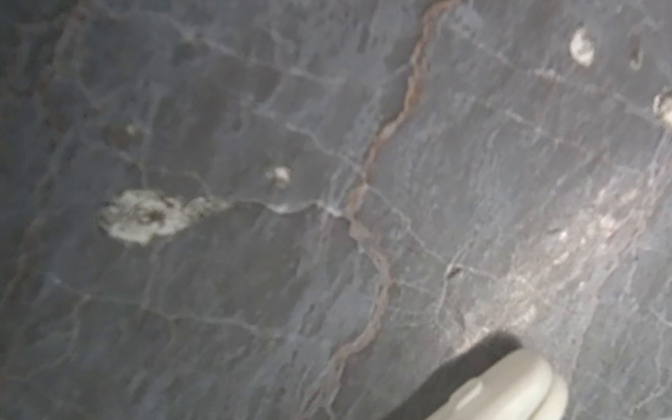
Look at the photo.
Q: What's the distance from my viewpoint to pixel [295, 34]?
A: The camera is 3.5 inches from pixel [295, 34].
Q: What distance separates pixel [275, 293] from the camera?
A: It's 3.5 inches away.
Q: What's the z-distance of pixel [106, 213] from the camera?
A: 3.5 inches or so.
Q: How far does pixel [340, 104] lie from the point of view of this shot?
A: 3.5 inches or so.
